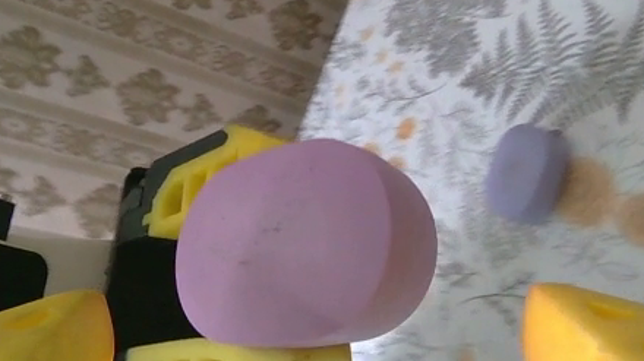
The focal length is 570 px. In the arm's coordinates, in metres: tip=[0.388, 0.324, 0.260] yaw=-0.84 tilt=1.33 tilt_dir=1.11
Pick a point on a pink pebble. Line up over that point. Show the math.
Pink pebble: pixel (308, 250)
Going straight down, the gripper lands at: (374, 326)
Error right in the image ≈ -0.006 m
Error up in the image ≈ 0.014 m
Image right, in the arm's axes = (cos(yaw), sin(yaw)) = (cos(-0.84), sin(-0.84)) = (0.667, -0.745)
Image up, in the arm's axes = (-sin(yaw), cos(yaw)) = (0.745, 0.667)
Move = error right × image right + error up × image up = -0.006 × (0.667, -0.745) + 0.014 × (0.745, 0.667) = (0.006, 0.014) m
Goal = tip + move = (0.388, 0.324) + (0.006, 0.014) = (0.394, 0.338) m
Length of the move = √(0.006² + 0.014²) = 0.015 m
Already lined up (within 0.02 m)? 0.015 < 0.02, so yes
